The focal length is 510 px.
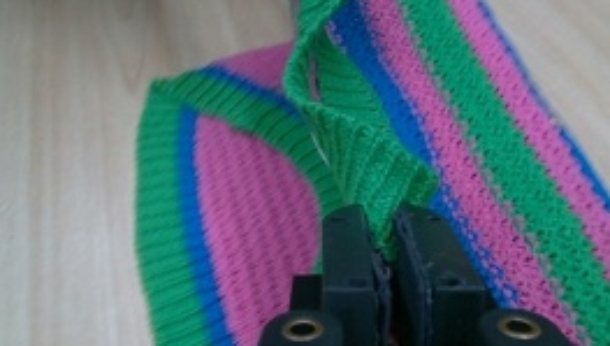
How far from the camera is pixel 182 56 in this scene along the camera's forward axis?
0.782 ft

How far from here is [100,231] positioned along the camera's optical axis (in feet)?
0.608

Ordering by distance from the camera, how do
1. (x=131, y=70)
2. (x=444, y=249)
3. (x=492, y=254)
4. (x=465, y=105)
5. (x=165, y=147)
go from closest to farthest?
(x=444, y=249) → (x=492, y=254) → (x=465, y=105) → (x=165, y=147) → (x=131, y=70)

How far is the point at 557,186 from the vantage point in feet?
0.522

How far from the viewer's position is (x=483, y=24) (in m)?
0.210

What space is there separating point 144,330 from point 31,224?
6.4cm

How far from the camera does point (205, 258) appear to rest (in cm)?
17.3

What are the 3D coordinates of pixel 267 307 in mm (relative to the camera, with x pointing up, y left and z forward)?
(-43, 12, 160)

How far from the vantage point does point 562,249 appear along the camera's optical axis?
0.480 ft

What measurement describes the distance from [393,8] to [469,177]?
8.2 centimetres

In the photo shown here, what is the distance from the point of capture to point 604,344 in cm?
12.9

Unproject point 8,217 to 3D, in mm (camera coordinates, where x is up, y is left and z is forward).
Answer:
(-17, 109, 192)

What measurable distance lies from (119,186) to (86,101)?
52mm

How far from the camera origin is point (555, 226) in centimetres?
15.1

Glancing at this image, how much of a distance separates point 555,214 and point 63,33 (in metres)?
0.234

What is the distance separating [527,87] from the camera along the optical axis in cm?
18.8

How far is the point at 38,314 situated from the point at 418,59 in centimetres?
16.2

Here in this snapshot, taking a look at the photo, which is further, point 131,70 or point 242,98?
point 131,70

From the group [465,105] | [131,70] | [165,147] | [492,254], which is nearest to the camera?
[492,254]

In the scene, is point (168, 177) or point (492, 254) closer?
point (492, 254)

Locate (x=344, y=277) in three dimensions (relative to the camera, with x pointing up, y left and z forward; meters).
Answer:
(-0.016, -0.006, 0.076)

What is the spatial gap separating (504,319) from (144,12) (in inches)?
9.52

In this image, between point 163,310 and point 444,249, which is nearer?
point 444,249
